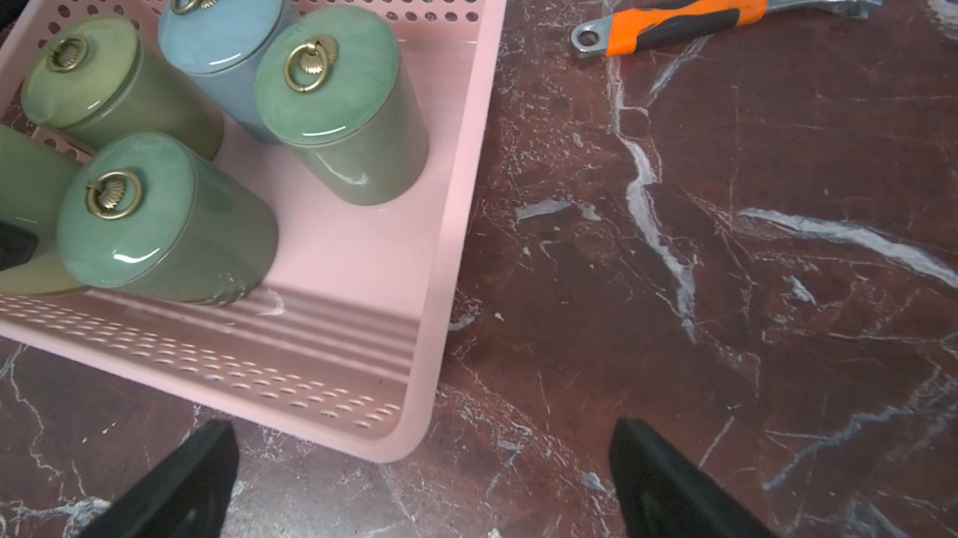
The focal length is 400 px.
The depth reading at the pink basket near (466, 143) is 7 inches.
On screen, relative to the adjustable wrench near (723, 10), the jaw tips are lower.
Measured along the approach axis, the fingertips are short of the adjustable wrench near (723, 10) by 8 inches.
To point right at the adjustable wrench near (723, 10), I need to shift 7 inches right and 3 inches up.
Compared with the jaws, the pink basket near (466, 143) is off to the right.
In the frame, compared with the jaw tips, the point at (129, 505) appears lower.
